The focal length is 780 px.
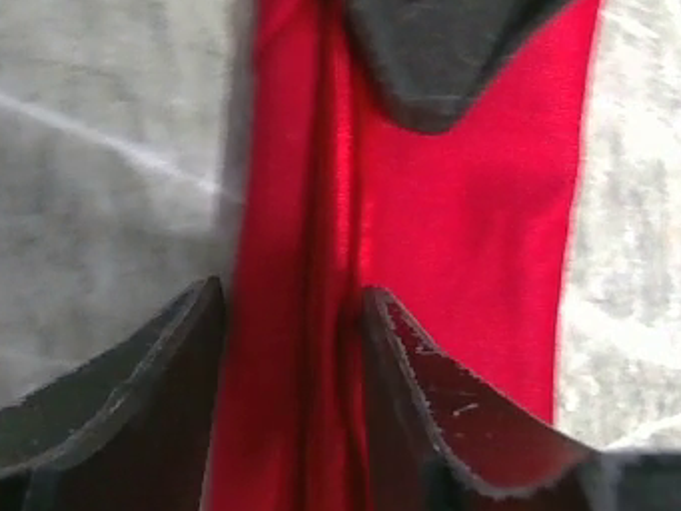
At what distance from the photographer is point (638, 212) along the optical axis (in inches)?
8.39

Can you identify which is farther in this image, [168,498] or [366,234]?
[366,234]

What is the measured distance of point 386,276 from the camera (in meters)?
0.168

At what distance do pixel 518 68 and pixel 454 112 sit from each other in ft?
0.113

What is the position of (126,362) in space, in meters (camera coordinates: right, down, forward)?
(-0.028, 0.014, 0.103)

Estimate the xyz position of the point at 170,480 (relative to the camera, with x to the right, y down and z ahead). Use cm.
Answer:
(-2.3, 3.0, 10.6)

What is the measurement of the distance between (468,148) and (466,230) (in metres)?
0.018

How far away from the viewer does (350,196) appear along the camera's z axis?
15.5 cm

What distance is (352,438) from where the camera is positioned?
0.160 metres

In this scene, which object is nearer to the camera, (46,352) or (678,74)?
(46,352)

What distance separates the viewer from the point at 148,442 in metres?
0.093

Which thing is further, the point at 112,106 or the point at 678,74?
the point at 678,74

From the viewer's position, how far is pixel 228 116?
151mm

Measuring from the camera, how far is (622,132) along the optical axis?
20.6cm

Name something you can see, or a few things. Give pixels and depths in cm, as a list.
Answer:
- napkin [482, 208]: 17.6 cm

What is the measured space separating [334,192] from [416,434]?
7.6cm

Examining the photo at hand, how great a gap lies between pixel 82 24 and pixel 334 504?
10.3 cm

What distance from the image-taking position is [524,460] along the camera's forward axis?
0.238 feet
